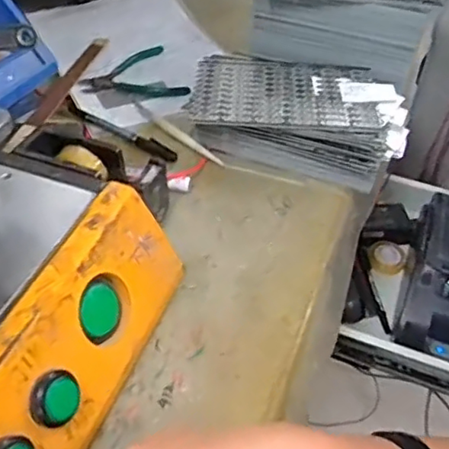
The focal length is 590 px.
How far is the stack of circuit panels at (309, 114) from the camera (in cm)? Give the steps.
Edges: (191, 88), (405, 142)
Real size across the view ~ 23.9 cm
Size in pixels = sqrt((405 - 191)**2 + (142 - 88)**2) = 221 px
Distance from the camera = focal length * real size / size in pixels = 590 * 23.9 / 221 = 63.8 cm
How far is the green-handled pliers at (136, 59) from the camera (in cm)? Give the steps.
Edges: (80, 82), (190, 90)
Real size across the view ~ 13.4 cm
Size in pixels = sqrt((190 - 80)**2 + (90 - 82)**2) = 110 px
Distance from the camera = focal length * real size / size in pixels = 590 * 13.4 / 110 = 71.9 cm
